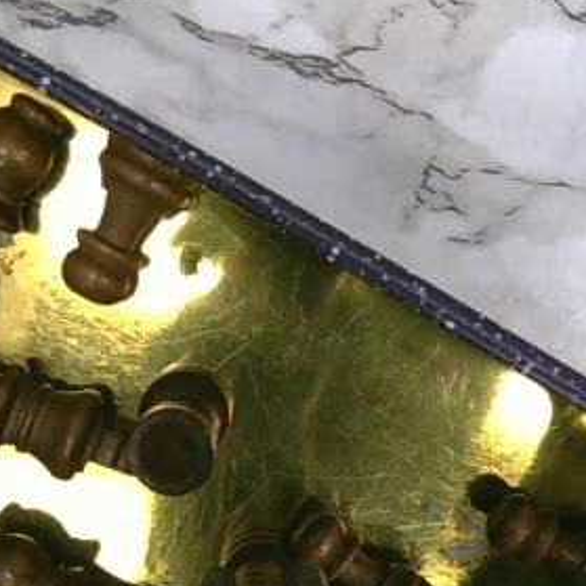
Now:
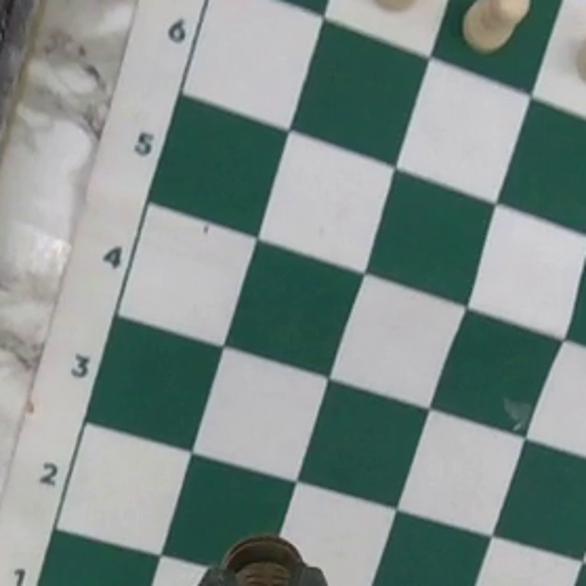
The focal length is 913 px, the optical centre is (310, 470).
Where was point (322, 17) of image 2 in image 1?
out of view
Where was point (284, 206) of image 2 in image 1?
out of view
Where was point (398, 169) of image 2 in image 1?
out of view
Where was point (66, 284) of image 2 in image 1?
out of view
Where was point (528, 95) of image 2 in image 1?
out of view
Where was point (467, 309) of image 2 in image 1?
out of view
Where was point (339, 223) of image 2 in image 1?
out of view
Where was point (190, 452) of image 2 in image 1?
out of view
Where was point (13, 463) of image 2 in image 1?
out of view
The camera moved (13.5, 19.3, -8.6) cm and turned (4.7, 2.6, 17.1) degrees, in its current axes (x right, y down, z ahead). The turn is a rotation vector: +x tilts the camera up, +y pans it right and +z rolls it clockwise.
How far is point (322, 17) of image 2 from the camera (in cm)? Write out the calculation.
Same point in image 1: out of view, so can't triangulate
Estimated depth: about 29.0 cm
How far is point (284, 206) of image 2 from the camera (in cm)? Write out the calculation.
Same point in image 1: out of view, so can't triangulate
Estimated depth: about 29.7 cm
